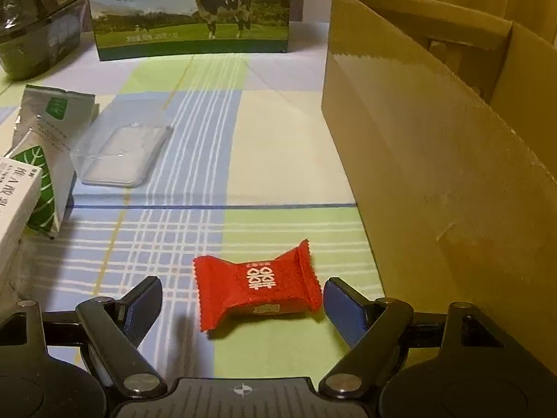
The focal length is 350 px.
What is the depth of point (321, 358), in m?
0.16
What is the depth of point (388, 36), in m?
0.15
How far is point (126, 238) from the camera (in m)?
0.22
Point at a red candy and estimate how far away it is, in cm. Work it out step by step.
Position in the image: (280, 286)
Edges: (199, 294), (314, 276)
Apparent span = √((314 − 199)² + (294 − 276)²) = 116 px
Real span ≈ 6.2 cm
Distance from the camera = focal length × real span / apparent span = 350 × 6.2 / 116 = 18.7 cm
